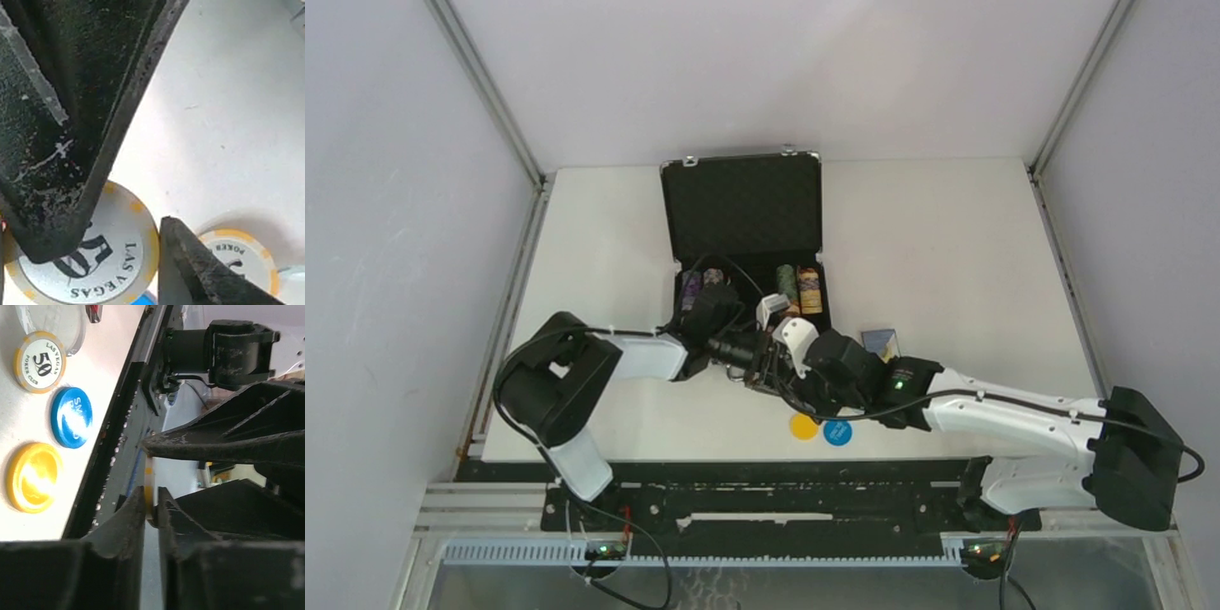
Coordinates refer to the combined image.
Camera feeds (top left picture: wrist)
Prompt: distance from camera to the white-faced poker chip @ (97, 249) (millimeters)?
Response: 144 millimeters

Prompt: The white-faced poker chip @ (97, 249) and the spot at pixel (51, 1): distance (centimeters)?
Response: 6.3 centimeters

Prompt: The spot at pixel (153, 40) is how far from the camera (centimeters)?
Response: 11.3 centimeters

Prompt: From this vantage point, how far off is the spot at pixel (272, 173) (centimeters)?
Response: 24.7 centimeters

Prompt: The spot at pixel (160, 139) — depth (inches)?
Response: 9.5 inches

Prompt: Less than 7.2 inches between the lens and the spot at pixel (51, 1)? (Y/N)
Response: Y

